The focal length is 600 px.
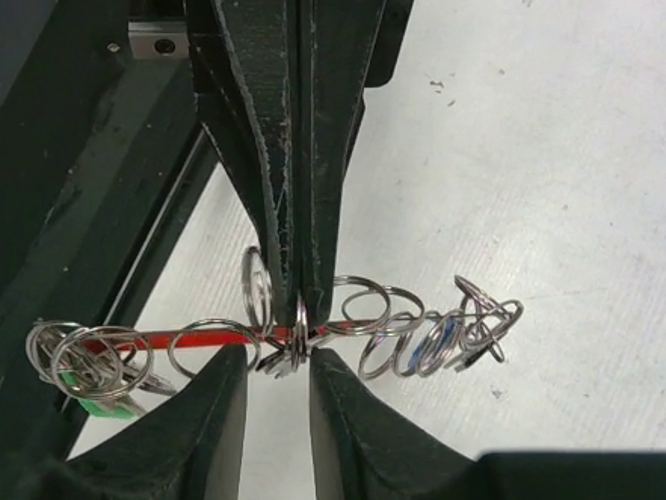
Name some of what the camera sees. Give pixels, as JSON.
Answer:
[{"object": "green-capped key", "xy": [103, 388]}, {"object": "blue-capped key", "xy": [417, 352]}, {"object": "keyring", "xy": [203, 331]}]

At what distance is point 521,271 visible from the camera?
1.234 feet

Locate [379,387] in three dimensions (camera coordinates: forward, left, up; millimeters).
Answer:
(363, -28, -84)

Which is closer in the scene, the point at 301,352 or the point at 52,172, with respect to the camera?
the point at 301,352

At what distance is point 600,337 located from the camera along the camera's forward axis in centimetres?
36.7

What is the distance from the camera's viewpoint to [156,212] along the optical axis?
0.391 m

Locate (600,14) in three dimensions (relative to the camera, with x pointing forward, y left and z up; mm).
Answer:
(409, -173, 153)

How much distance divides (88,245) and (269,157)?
0.297 meters

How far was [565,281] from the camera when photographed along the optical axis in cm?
37.4

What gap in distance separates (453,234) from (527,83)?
11.1 centimetres

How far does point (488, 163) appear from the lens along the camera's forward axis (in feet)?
1.281

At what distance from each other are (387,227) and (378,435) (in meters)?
0.300

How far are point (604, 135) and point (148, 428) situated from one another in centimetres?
37.7

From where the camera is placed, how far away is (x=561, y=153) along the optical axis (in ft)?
1.283

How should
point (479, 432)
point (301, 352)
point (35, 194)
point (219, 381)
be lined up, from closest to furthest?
point (219, 381), point (301, 352), point (479, 432), point (35, 194)

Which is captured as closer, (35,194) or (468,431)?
(468,431)

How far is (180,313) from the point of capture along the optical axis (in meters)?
0.376

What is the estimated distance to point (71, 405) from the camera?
368 mm
